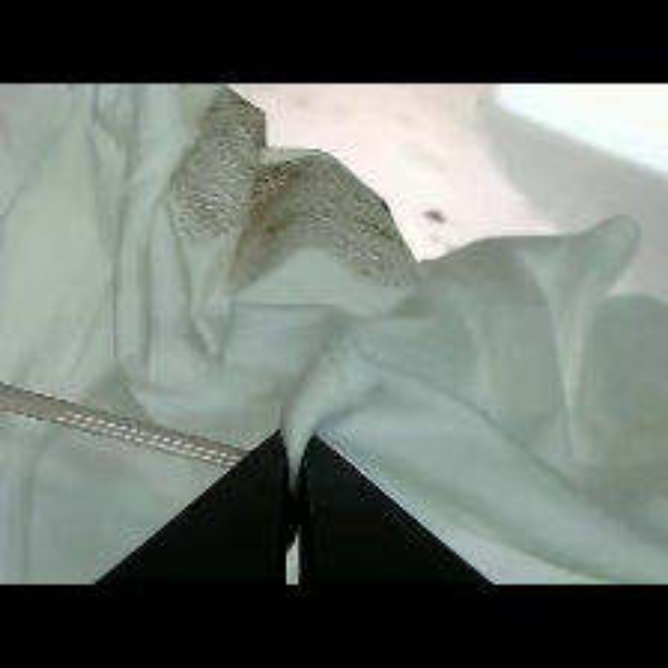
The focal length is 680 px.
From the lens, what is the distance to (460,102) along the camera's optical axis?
39.4 cm

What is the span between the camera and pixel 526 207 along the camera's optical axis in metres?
0.393

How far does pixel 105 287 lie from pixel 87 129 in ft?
0.334

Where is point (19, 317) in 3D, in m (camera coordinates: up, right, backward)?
(0.036, -0.182, -0.461)

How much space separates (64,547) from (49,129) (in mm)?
277

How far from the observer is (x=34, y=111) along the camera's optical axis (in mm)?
454

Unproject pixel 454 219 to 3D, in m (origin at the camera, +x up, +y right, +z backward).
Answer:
(0.089, 0.097, -0.401)

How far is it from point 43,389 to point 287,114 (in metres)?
0.240

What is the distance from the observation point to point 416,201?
40.4 centimetres

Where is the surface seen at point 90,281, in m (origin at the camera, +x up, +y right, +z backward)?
(0.059, -0.131, -0.451)

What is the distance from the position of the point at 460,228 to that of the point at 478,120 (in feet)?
0.200

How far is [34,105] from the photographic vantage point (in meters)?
0.454

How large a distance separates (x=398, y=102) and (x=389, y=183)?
1.82 inches

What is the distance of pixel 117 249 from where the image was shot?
1.410 feet

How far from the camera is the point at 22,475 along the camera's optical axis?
464 millimetres

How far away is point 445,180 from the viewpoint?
1.311 feet

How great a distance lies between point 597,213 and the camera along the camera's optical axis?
1.264 feet

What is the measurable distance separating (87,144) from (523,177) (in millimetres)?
271
